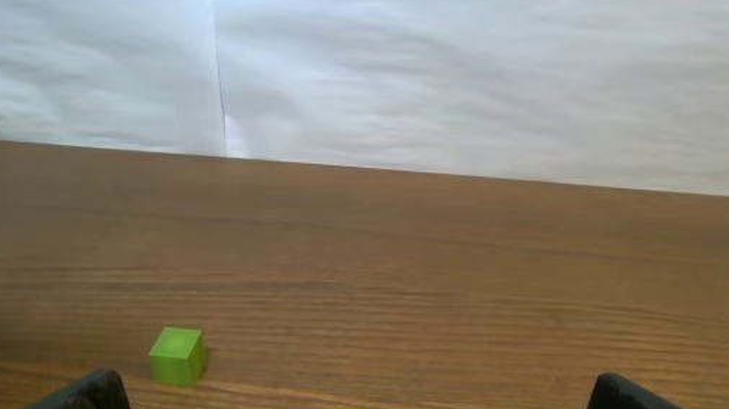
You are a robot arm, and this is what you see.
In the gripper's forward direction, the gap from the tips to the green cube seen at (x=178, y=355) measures 159 millimeters.
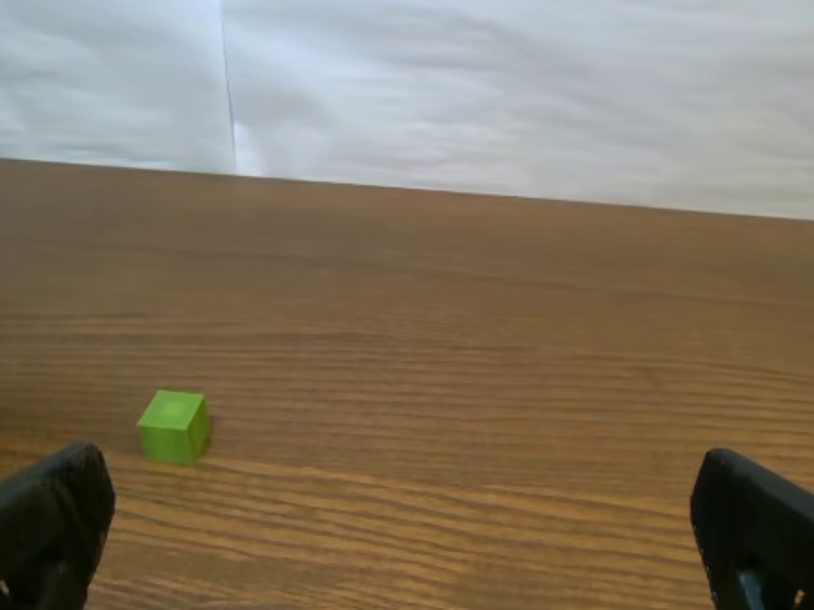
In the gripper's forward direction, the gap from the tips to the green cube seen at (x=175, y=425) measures 159 millimeters.
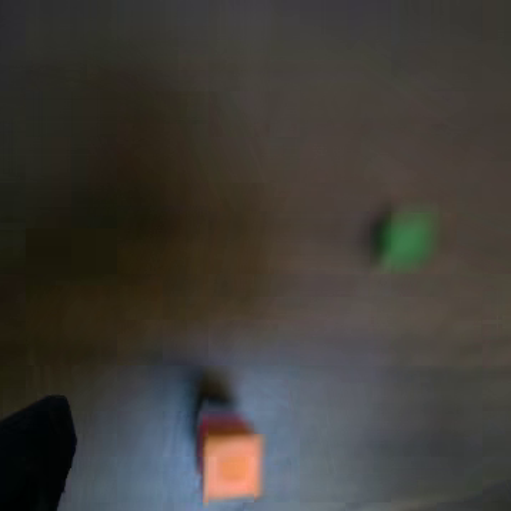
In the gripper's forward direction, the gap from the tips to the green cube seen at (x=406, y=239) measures 210 millimeters.
